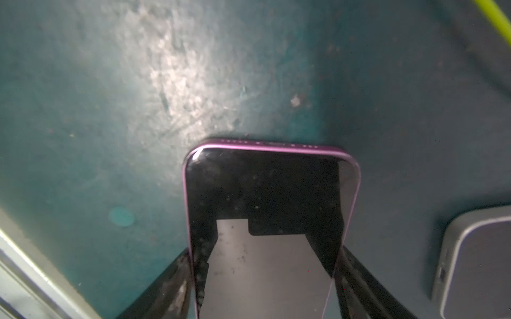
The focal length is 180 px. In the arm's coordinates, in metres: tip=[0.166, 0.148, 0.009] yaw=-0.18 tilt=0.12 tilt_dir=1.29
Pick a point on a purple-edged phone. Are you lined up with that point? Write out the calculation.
Purple-edged phone: pixel (263, 187)
Spot straight below the gripper: (261, 257)
Offset right in the picture: about 0.001 m
Offset up in the picture: about 0.044 m
Picture right, in the arm's axes = (cos(yaw), sin(yaw)) = (cos(-0.18), sin(-0.18)) = (0.984, -0.179)
Picture up, in the arm's axes = (-sin(yaw), cos(yaw)) = (0.179, 0.984)
Move = offset right * picture right + offset up * picture up = 0.001 * (0.984, -0.179) + 0.044 * (0.179, 0.984) = (0.009, 0.043) m
New position = tip + move = (0.166, 0.148) + (0.009, 0.043) = (0.175, 0.191) m
Length of the move = sqrt(0.009^2 + 0.043^2) = 0.044 m
Lined up (within 0.02 m)? 0.044 >= 0.02, so no
